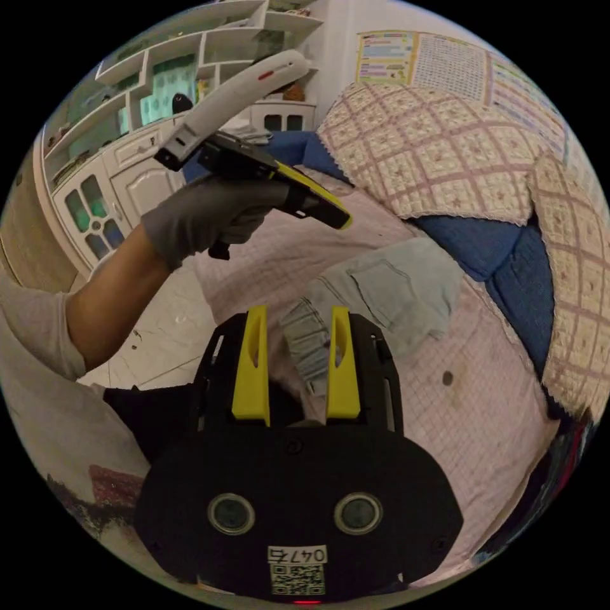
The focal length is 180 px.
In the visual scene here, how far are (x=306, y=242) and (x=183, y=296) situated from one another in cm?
109.6

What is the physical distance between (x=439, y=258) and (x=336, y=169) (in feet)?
1.91

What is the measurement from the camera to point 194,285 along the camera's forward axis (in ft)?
3.67

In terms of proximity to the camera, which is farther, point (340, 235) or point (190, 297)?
point (190, 297)

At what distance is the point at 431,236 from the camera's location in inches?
18.93

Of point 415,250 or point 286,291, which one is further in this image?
point 415,250

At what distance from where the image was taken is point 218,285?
1.165 feet

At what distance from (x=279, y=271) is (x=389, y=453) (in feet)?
1.16

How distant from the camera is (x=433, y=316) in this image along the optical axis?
1.059 ft

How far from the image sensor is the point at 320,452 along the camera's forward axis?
0.04 m

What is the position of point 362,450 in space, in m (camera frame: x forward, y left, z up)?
(0.043, -0.017, -0.043)

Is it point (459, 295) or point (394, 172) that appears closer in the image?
point (459, 295)

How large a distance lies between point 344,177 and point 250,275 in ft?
2.07

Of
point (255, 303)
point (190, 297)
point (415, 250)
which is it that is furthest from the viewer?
point (190, 297)

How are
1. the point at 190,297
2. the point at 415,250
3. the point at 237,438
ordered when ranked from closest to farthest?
1. the point at 237,438
2. the point at 415,250
3. the point at 190,297

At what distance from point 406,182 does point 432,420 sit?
651mm

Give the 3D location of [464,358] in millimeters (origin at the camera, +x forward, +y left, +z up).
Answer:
(257, -305, -95)

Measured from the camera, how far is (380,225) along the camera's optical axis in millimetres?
481

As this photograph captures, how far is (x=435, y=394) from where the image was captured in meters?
0.21

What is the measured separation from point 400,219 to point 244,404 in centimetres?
67.8

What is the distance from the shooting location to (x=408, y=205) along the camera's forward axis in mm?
477

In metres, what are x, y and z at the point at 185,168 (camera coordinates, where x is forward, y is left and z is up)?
(0.562, 0.573, 0.666)

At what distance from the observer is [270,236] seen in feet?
1.40
